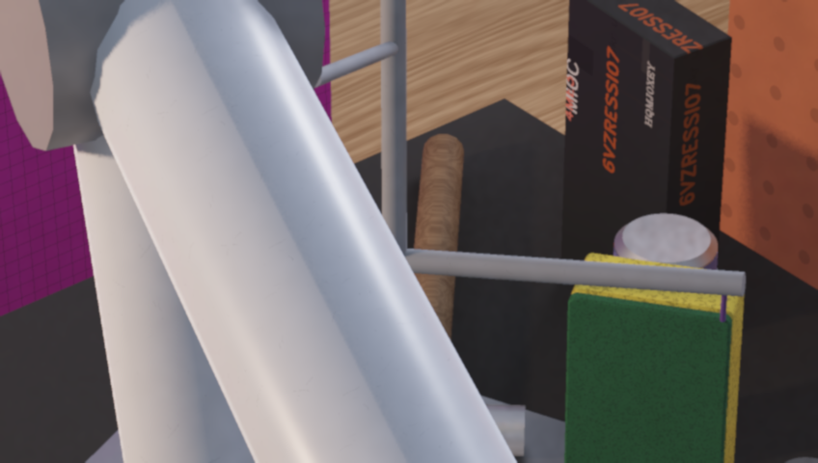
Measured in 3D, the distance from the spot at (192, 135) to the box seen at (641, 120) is 2.3 ft.
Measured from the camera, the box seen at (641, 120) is 5.5 ft away.
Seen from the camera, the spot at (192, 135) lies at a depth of 3.3 ft.
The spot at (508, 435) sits 5.3 ft from the camera.
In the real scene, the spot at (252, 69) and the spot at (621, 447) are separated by 1.4 ft, point to point.
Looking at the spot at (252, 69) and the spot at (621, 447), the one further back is the spot at (621, 447).
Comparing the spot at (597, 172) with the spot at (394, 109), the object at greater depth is the spot at (597, 172).
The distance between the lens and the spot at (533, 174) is 6.2 ft.
